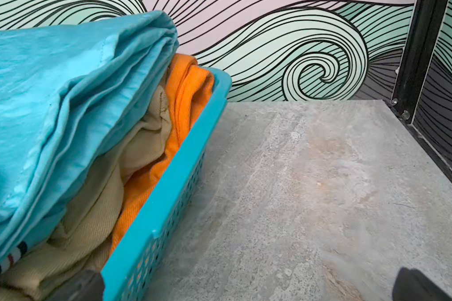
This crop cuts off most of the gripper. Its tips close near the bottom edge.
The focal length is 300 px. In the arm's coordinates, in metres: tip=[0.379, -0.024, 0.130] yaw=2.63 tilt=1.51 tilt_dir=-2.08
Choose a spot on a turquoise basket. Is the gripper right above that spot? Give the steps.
Turquoise basket: at (175, 185)
Spot straight below the gripper: below the image
Error right in the image: about -0.041 m
Error up in the image: about 0.085 m
Image right, in the arm's axes = (cos(yaw), sin(yaw)) = (cos(2.63), sin(2.63)) = (-0.872, 0.490)
Image up, in the arm's axes = (-sin(yaw), cos(yaw)) = (-0.490, -0.872)
Move = error right * image right + error up * image up = -0.041 * (-0.872, 0.490) + 0.085 * (-0.490, -0.872) = (-0.006, -0.094) m
Target = tip + move = (0.379, -0.024) + (-0.006, -0.094) = (0.373, -0.118) m
Distance to move = sqrt((-0.006)^2 + (-0.094)^2) = 0.094 m
Lined up (within 0.02 m)? 0.094 >= 0.02, so no
